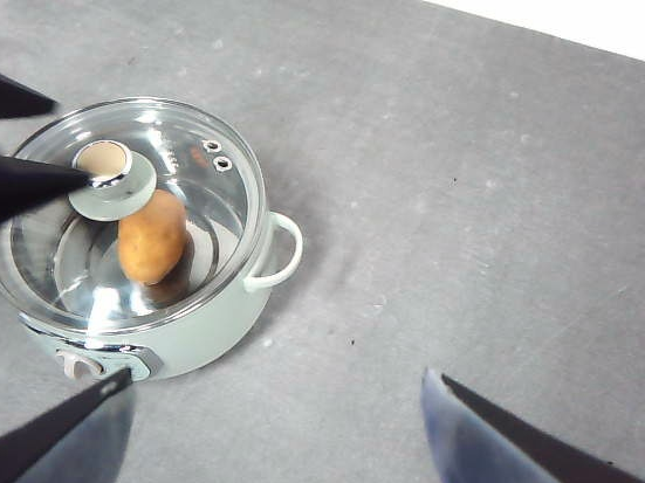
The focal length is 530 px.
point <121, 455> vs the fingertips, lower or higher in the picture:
Lower.
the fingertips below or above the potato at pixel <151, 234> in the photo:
Below.
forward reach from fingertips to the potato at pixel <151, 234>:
33.6 centimetres.
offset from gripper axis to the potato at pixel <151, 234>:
11.3 centimetres to the left, 6.0 centimetres down.
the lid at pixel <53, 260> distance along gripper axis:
37.7 centimetres.
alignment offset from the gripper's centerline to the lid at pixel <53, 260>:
22.1 centimetres to the left, 9.9 centimetres down.
